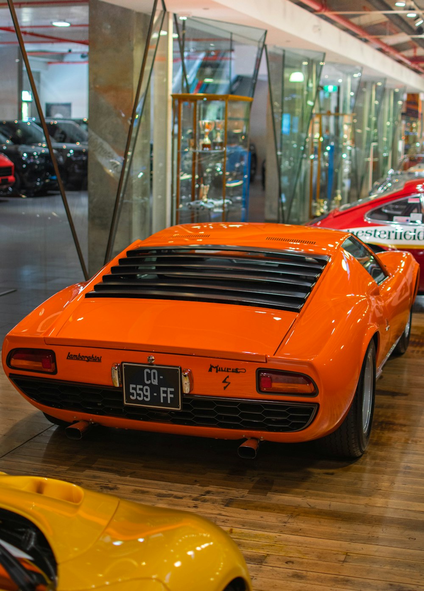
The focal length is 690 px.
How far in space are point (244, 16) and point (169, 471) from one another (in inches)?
299

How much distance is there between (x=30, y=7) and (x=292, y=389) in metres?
5.03

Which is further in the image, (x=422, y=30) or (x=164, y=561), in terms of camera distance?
(x=422, y=30)

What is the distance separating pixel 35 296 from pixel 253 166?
20.7 meters

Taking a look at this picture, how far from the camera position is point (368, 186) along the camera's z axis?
72.4ft

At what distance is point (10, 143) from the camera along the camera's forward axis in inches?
242

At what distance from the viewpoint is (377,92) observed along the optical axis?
21.4 meters

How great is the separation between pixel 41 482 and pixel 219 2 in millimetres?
7611

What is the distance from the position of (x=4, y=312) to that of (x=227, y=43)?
18.0 ft

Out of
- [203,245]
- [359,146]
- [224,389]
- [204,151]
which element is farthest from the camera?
[359,146]

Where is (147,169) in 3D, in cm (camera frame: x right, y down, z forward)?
(-83, -161, 884)

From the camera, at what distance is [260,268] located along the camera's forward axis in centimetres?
355

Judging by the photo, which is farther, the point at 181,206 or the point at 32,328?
the point at 181,206

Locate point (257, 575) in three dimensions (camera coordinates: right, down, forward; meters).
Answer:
(0.16, 0.97, 2.39)

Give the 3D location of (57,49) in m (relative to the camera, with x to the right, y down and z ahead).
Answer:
(-1.52, -2.43, 6.83)

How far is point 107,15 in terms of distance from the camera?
7.77m

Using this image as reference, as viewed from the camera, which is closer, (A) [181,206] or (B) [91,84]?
(B) [91,84]

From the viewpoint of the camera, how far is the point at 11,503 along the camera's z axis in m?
1.64

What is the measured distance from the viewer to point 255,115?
2769cm

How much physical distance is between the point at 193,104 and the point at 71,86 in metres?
2.08

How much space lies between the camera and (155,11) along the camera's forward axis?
8.24 meters

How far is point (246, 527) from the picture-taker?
8.95 feet

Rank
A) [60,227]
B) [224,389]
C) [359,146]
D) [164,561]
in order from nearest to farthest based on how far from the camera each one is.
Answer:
[164,561] → [224,389] → [60,227] → [359,146]
